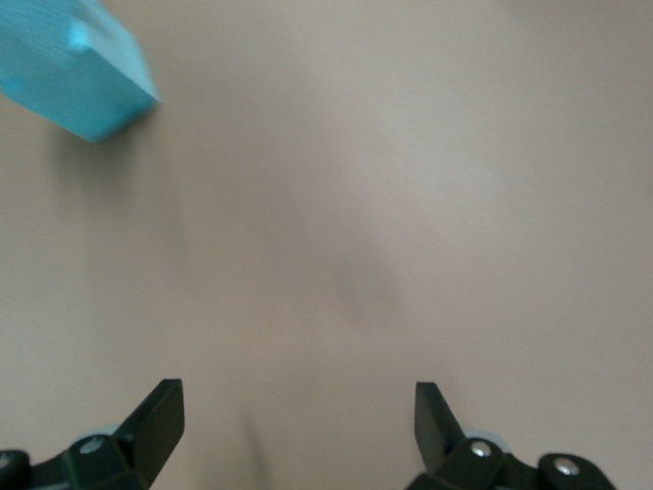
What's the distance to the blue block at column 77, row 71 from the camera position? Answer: 0.236 m.
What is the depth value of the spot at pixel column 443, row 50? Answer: 0.236 m.
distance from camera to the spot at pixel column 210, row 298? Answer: 0.239 m.
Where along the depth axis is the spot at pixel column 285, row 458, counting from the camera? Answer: 0.216 m.
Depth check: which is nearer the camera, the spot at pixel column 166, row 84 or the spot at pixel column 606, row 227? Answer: The spot at pixel column 606, row 227.
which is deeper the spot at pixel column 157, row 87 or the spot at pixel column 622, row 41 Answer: The spot at pixel column 157, row 87.
